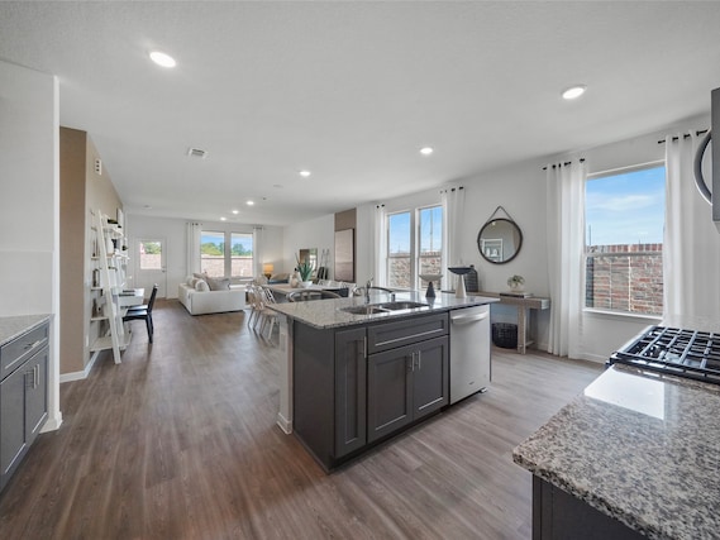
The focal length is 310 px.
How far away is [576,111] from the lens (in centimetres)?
268

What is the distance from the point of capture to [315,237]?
31.1ft

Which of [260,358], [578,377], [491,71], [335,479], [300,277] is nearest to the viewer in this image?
[335,479]

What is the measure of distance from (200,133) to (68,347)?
2536 mm

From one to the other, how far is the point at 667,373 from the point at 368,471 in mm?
1546

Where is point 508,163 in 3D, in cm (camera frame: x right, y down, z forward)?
(206, -147, 415)

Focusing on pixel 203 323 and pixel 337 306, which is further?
pixel 203 323

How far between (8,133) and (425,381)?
335 cm

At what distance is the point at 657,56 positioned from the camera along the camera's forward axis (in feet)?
6.30

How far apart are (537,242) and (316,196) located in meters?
4.18

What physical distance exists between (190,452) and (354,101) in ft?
9.40

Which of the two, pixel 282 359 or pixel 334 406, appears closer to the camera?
pixel 334 406

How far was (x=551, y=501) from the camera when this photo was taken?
54 cm

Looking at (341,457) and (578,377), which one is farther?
(578,377)

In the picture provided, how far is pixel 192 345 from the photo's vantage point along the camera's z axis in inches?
178

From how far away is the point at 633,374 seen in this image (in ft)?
2.89

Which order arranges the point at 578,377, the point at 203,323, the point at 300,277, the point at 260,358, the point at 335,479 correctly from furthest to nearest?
the point at 300,277
the point at 203,323
the point at 260,358
the point at 578,377
the point at 335,479

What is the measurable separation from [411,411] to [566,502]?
1.71 meters

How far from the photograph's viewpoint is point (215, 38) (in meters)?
1.91

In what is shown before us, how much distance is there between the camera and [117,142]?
11.7 ft

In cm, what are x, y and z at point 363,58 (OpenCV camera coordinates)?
(3, -141, 205)

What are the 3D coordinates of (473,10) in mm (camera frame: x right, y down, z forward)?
(623, -1405, 1633)

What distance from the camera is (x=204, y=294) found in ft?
22.7
